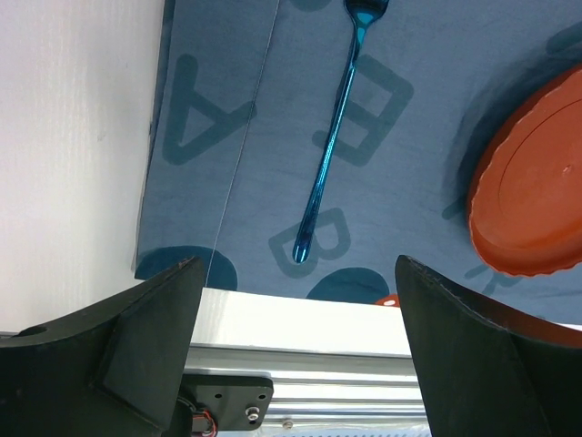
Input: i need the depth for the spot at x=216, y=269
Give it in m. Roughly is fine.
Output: 0.25
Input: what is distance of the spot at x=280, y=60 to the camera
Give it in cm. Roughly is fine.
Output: 19
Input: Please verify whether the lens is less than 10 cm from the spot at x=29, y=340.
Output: Yep
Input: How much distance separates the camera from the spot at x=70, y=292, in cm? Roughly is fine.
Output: 24
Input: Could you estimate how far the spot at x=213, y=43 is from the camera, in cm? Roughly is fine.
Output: 18
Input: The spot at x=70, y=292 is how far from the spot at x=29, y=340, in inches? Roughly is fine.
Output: 8
